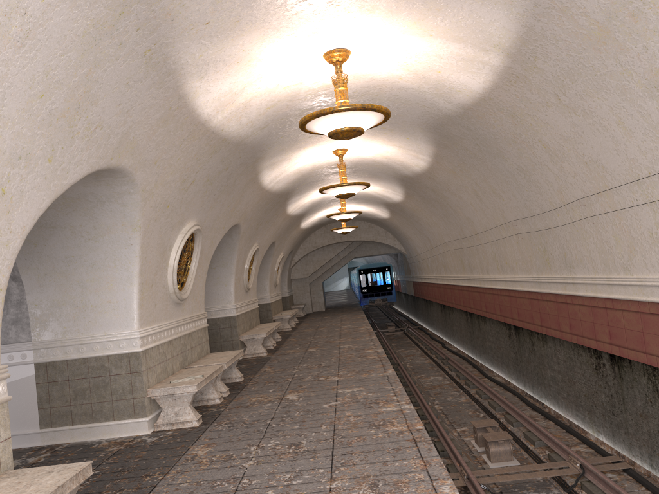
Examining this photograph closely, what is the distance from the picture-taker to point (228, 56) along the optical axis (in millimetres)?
5409

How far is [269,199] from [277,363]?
3.55m

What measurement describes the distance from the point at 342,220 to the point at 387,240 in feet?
32.3

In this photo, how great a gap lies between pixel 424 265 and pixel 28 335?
16.2 meters

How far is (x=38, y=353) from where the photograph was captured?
6820 millimetres

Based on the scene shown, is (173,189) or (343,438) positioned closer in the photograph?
(343,438)

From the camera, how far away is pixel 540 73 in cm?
551

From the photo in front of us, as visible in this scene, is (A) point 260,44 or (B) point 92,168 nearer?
(B) point 92,168

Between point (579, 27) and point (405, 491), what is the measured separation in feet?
12.5

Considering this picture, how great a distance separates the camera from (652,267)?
18.6 feet

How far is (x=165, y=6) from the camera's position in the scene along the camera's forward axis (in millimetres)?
4123

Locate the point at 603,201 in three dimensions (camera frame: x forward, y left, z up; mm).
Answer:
(6263, -3005, 505)

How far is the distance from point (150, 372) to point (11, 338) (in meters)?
1.68

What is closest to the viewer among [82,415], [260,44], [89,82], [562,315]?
[89,82]

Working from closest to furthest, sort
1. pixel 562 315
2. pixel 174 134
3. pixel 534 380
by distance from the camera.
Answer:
pixel 174 134 → pixel 562 315 → pixel 534 380

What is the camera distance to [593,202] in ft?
21.3

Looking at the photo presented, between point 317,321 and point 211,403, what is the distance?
1304cm

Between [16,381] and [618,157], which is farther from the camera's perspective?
[16,381]

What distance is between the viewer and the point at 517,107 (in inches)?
254

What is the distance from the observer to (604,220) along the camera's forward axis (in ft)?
21.1

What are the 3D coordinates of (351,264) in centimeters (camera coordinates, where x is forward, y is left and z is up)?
(6430, -250, -192)

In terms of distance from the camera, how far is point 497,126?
7.31 metres

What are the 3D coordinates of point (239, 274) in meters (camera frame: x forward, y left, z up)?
(13.30, 2.11, -0.65)
